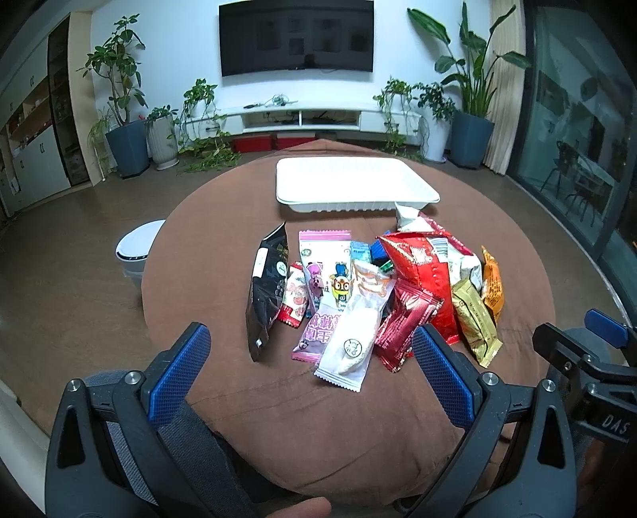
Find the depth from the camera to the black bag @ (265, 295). 0.220 m
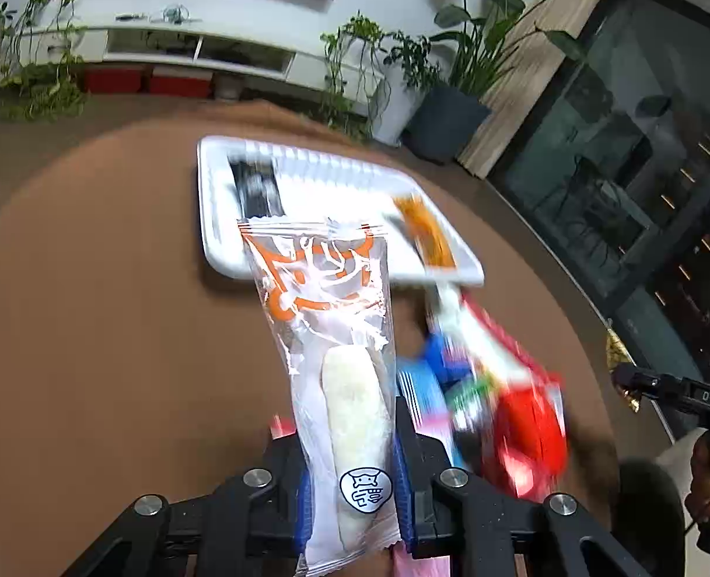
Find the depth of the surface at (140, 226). 0.252 m
